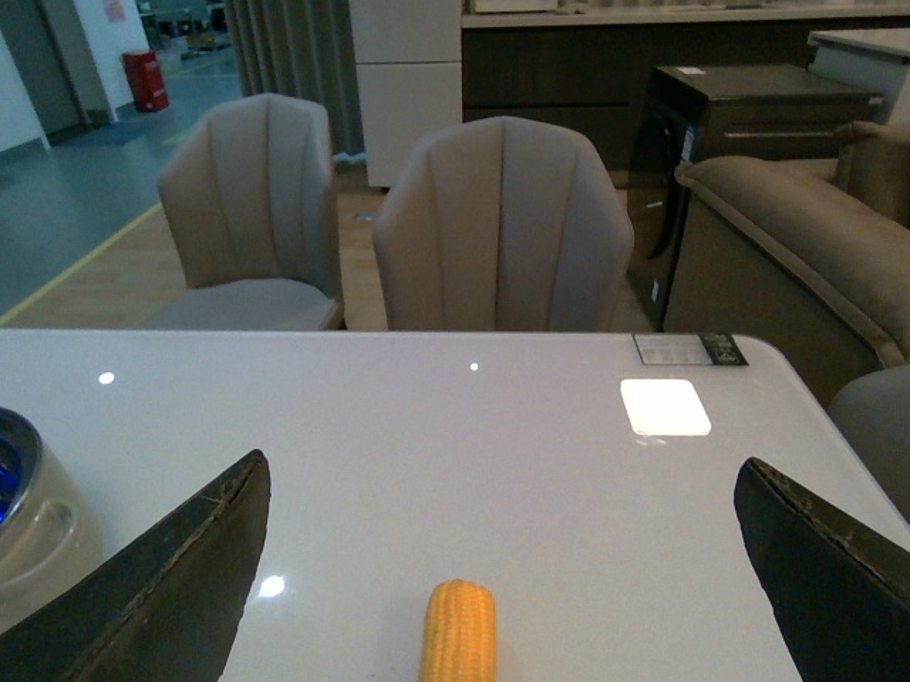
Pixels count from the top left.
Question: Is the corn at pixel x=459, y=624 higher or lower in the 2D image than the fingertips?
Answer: lower

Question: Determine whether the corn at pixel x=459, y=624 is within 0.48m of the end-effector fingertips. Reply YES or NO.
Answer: YES

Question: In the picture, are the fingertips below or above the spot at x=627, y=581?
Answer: above

